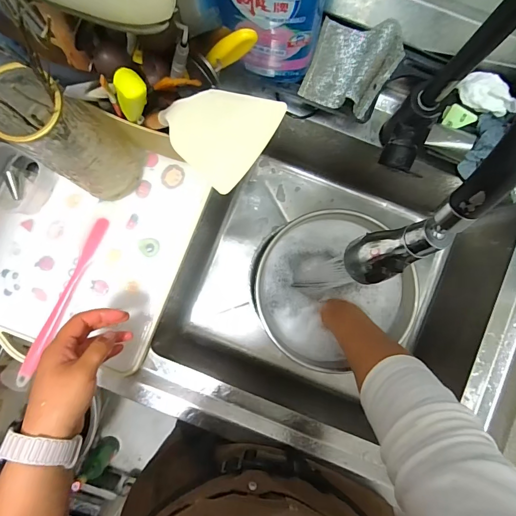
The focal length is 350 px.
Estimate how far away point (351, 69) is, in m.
0.403
